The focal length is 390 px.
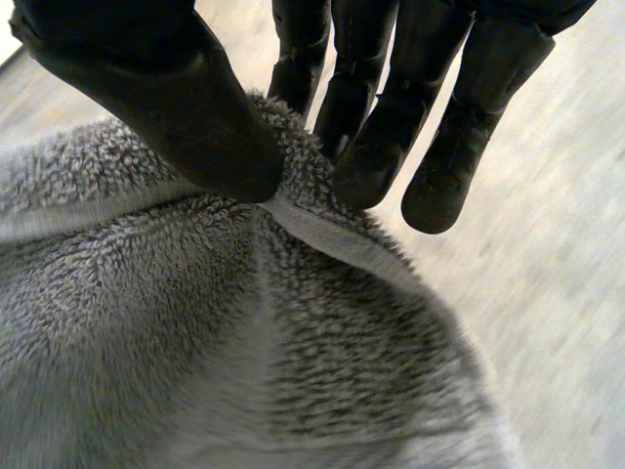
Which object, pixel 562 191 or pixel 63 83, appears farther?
pixel 63 83

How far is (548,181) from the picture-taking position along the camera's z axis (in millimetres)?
570

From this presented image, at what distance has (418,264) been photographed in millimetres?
552

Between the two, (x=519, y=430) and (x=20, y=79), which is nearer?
(x=519, y=430)

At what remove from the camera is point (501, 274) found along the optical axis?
1.753ft

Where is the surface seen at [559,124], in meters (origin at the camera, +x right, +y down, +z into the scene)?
(0.392, -0.168, 0.598)

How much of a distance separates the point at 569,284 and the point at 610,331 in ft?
0.24

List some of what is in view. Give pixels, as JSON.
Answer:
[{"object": "towel", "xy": [196, 323]}]

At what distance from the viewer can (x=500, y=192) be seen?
572mm

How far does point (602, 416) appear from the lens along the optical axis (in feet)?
1.53

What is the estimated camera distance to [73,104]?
0.72 meters

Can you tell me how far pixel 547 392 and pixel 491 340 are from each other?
8.7cm

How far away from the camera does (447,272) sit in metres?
0.54

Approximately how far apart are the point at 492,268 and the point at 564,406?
18.8 cm

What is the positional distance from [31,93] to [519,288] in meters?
0.92

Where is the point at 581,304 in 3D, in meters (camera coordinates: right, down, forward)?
(0.364, 0.098, 0.509)

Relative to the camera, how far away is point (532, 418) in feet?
1.55
